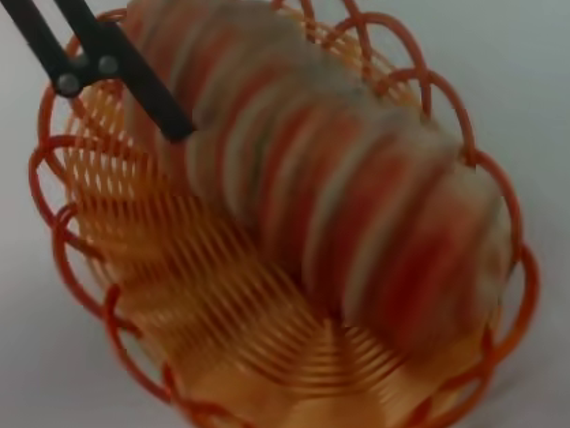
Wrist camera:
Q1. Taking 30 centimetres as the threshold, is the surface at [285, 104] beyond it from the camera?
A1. no

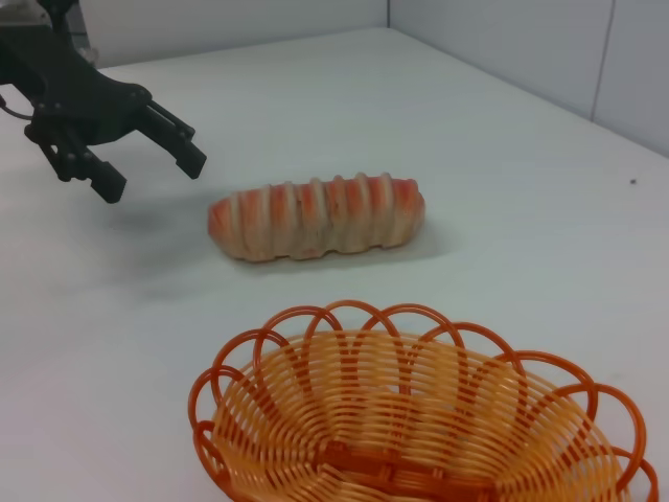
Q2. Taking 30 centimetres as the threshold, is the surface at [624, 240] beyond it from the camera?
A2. yes

